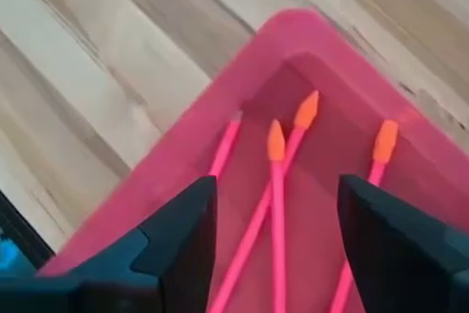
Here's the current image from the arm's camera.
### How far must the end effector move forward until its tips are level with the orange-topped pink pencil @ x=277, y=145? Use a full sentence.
The forward distance from the fingertips along the gripper's pointing direction to the orange-topped pink pencil @ x=277, y=145 is 5.7 in.

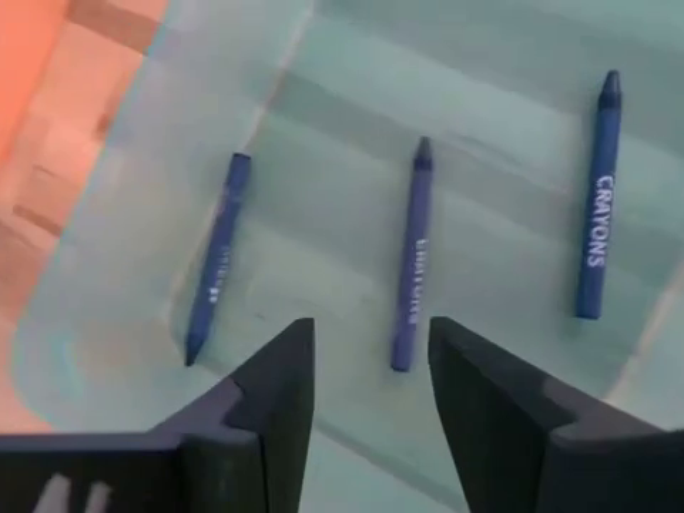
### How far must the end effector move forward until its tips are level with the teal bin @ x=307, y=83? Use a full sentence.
The forward distance from the fingertips along the gripper's pointing direction to the teal bin is 4.2 in.

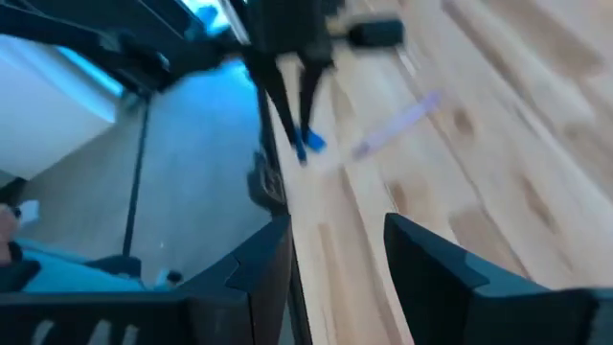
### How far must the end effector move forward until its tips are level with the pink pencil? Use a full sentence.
The forward distance from the fingertips along the gripper's pointing direction to the pink pencil is 12.4 in.

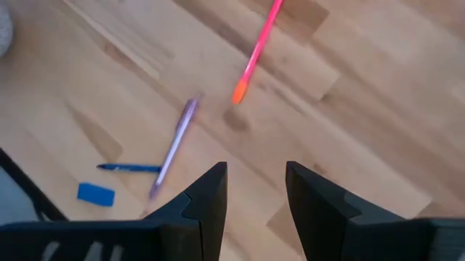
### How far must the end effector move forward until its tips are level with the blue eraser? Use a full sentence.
The forward distance from the fingertips along the gripper's pointing direction to the blue eraser is 6.2 in.

